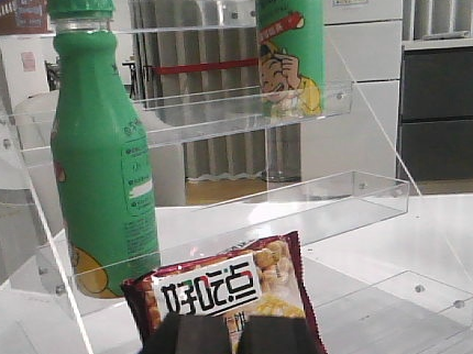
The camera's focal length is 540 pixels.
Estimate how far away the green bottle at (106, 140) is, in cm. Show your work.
True size ≈ 6.3 cm
Edge pixels: (52, 149), (146, 135)
Size in pixels = √((146 - 52)² + (149 - 135)²) = 95 px
Distance from the camera = focal length × true size / size in pixels = 540 × 6.3 / 95 = 35.8 cm
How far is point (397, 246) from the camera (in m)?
0.717
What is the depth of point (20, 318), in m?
0.592
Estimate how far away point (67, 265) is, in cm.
40.8
